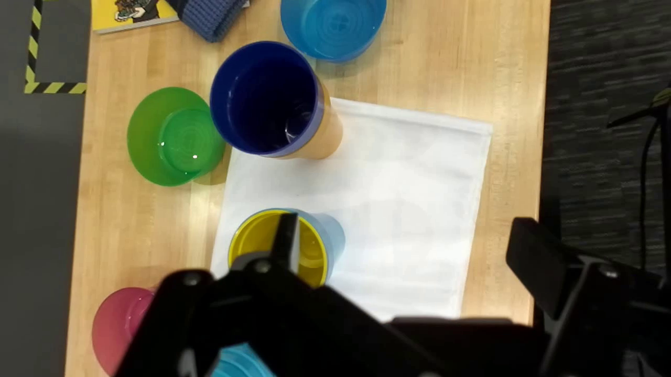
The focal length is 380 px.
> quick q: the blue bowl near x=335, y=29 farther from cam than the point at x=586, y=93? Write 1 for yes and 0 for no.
0
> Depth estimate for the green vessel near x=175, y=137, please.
51.4 centimetres
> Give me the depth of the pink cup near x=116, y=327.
50.2 centimetres
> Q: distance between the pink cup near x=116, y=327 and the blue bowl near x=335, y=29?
47.6 centimetres
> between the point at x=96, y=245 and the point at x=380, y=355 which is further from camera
The point at x=96, y=245
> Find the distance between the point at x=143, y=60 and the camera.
54.1 centimetres
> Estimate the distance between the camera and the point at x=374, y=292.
45.7 centimetres
